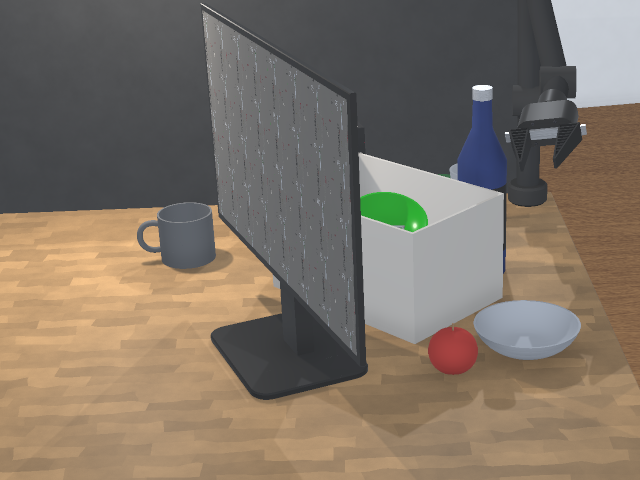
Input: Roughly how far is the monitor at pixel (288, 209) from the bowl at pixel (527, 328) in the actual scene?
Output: Roughly 0.4m.
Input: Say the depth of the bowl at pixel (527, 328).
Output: 1.8m.
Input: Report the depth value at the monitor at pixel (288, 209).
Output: Roughly 1.6m.
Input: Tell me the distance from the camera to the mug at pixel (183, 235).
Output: That's 2.0m.
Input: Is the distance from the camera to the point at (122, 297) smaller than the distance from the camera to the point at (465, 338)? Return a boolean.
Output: false
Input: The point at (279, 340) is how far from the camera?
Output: 1.8m or so.
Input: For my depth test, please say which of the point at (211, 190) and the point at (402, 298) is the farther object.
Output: The more distant is the point at (211, 190).
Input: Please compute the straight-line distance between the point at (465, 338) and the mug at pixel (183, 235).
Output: I get 0.6m.
